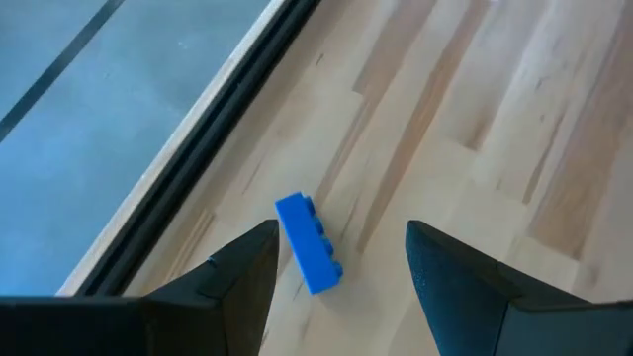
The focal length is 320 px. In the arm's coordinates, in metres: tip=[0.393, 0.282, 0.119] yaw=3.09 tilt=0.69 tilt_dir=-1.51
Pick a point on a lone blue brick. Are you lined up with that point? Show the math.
Lone blue brick: pixel (309, 244)
Where the gripper would land, going straight down: (350, 266)
Gap right in the image ~ -0.026 m
Gap up in the image ~ 0.012 m
Image right, in the arm's axes = (cos(yaw), sin(yaw)) = (cos(3.09), sin(3.09)) = (-0.999, 0.052)
Image up, in the arm's axes = (-sin(yaw), cos(yaw)) = (-0.052, -0.999)
Move = gap right * image right + gap up * image up = -0.026 * (-0.999, 0.052) + 0.012 * (-0.052, -0.999) = (0.025, -0.013) m
Target = tip + move = (0.393, 0.282) + (0.025, -0.013) = (0.418, 0.269) m
Length of the move = sqrt(0.025**2 + (-0.013)**2) = 0.028 m
Lined up (within 0.02 m)? 0.028 >= 0.02, so no
